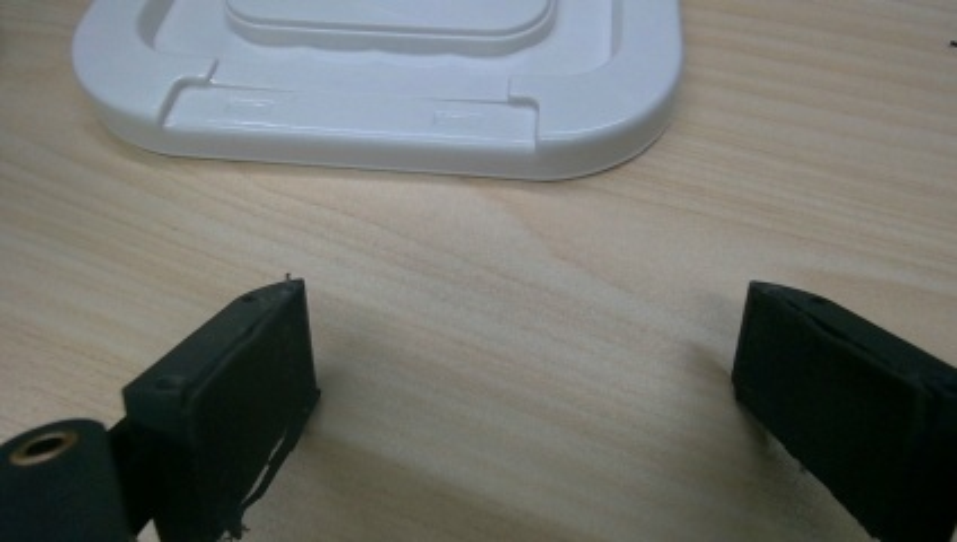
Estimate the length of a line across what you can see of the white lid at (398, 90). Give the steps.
Actual span ≈ 14.7 cm
Edge pixels: (89, 90), (673, 90)
Span in the image = 673 - 89 = 584 px
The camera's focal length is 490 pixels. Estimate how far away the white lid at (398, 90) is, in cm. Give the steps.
Depth = focal length × actual span / span in the image = 490 × 14.7 / 584 = 12.3 cm
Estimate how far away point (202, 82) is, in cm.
12.6
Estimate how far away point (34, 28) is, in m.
0.15
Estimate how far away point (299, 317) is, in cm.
7.9
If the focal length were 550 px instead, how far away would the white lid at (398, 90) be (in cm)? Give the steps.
Depth = focal length × actual span / span in the image = 550 × 14.7 / 584 = 13.8 cm
